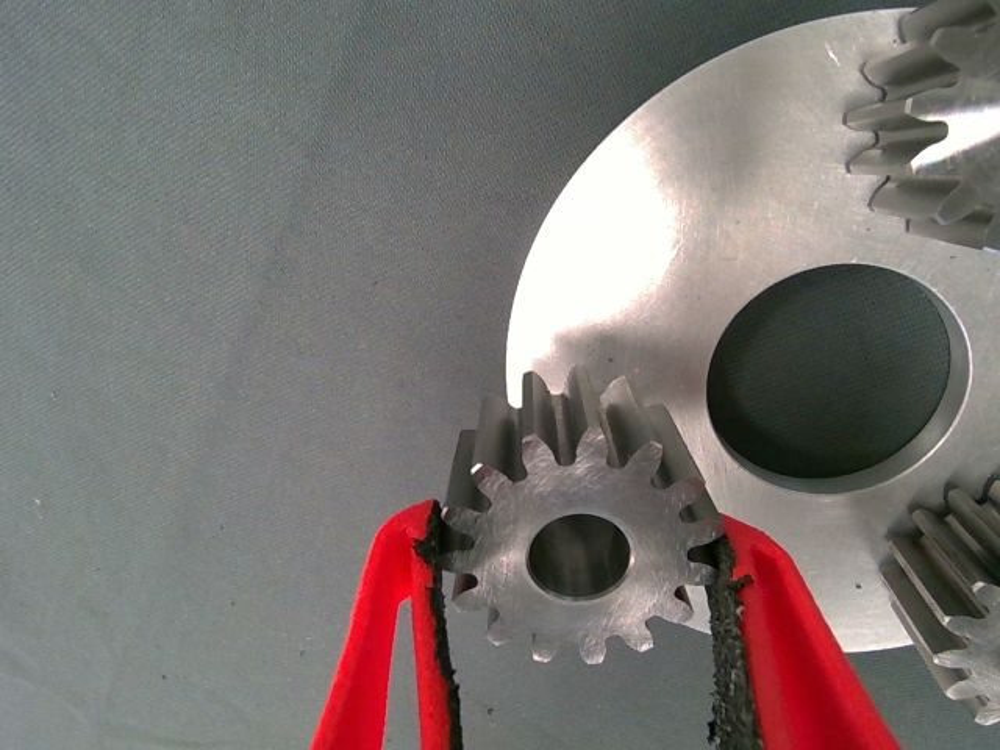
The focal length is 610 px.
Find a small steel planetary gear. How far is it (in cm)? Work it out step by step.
Location: (578, 508)
Opposite edges: (449, 495), (710, 540)
Apparent size = sqrt((710 - 449)**2 + (540 - 495)**2) = 265 px
Physical size ~ 3.8 cm
Distance = focal length * physical size / apparent size = 610 * 3.8 / 265 = 8.7 cm
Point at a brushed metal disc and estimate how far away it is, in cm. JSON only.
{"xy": [721, 194], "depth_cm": 11.5}
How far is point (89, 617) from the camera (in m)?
0.189
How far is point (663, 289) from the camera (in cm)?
12.2
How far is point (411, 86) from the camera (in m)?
0.124
